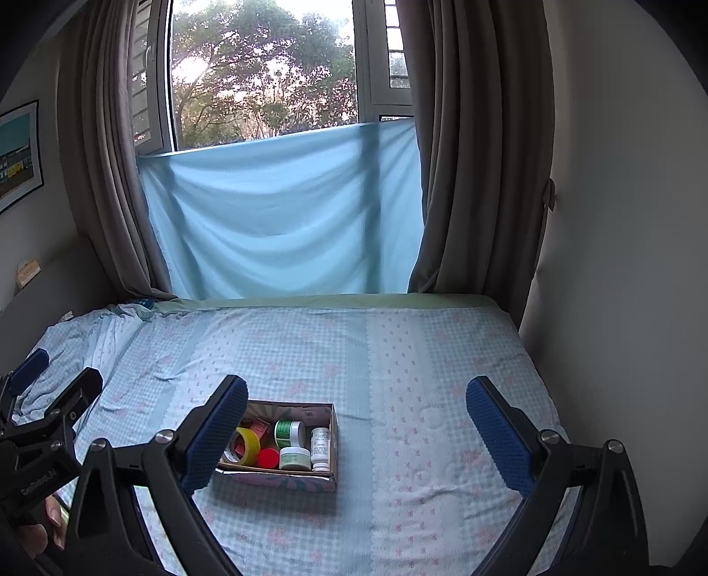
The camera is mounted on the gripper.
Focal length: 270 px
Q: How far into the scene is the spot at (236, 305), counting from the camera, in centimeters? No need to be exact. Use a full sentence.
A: The camera sees the spot at (236, 305) at a depth of 101cm.
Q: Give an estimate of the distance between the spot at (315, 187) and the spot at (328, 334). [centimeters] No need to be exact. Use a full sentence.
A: The distance from the spot at (315, 187) to the spot at (328, 334) is 58cm.
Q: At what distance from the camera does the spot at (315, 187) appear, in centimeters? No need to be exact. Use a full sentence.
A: In camera coordinates, the spot at (315, 187) has a depth of 101cm.
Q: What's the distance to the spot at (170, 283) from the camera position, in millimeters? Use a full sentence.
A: Measured from the camera, the spot at (170, 283) is 1254mm away.
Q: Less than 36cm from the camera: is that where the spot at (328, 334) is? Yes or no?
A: no
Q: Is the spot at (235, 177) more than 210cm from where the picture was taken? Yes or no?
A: no
